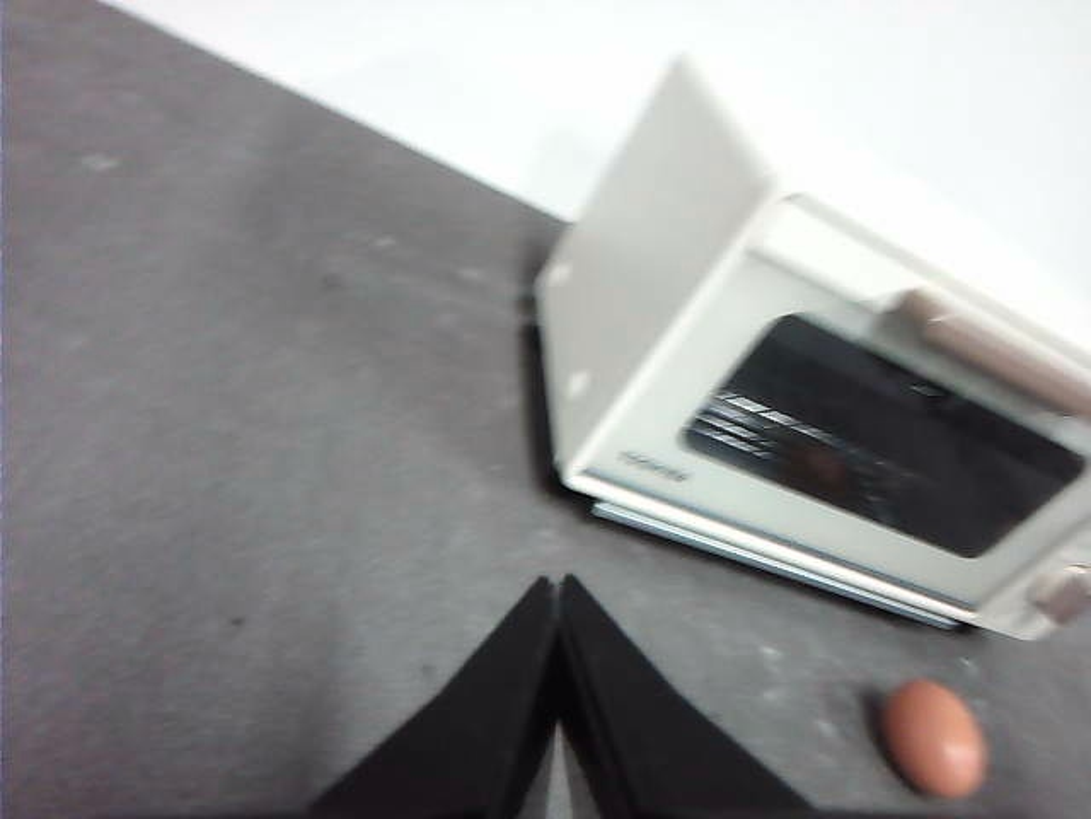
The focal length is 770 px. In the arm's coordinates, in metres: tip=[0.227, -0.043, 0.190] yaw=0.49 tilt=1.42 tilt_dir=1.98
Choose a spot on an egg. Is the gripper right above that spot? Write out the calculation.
Egg: at (933, 737)
Going straight down, the gripper lands: below the picture
Gap right in the picture: about 0.281 m
Gap up in the picture: about 0.164 m
Picture right, in the arm's axes = (cos(yaw), sin(yaw)) = (cos(0.49), sin(0.49)) = (0.882, 0.471)
Picture up, in the arm's axes = (-sin(yaw), cos(yaw)) = (-0.471, 0.882)
Move = gap right * picture right + gap up * picture up = 0.281 * (0.882, 0.471) + 0.164 * (-0.471, 0.882) = (0.171, 0.277) m
New position = tip + move = (0.227, -0.043) + (0.171, 0.277) = (0.398, 0.234) m
Distance to move = sqrt(0.171^2 + 0.277^2) = 0.326 m
Lined up (within 0.02 m)? 0.326 >= 0.02, so no
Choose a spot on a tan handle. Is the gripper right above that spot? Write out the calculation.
Tan handle: at (945, 328)
Going straight down, the gripper lands: below the picture
Gap right in the picture: about 0.159 m
Gap up in the picture: about 0.200 m
Picture right, in the arm's axes = (cos(yaw), sin(yaw)) = (cos(0.49), sin(0.49)) = (0.882, 0.471)
Picture up, in the arm's axes = (-sin(yaw), cos(yaw)) = (-0.471, 0.882)
Move = gap right * picture right + gap up * picture up = 0.159 * (0.882, 0.471) + 0.200 * (-0.471, 0.882) = (0.046, 0.251) m
New position = tip + move = (0.227, -0.043) + (0.046, 0.251) = (0.273, 0.208) m
Distance to move = sqrt(0.046^2 + 0.251^2) = 0.255 m
Lined up (within 0.02 m)? 0.255 >= 0.02, so no
